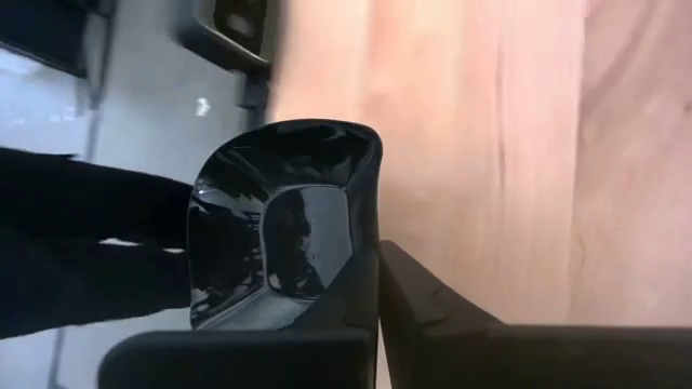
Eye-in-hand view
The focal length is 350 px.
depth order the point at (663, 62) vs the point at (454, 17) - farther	The point at (454, 17)
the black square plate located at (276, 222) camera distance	0.147 meters
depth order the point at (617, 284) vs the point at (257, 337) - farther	The point at (617, 284)
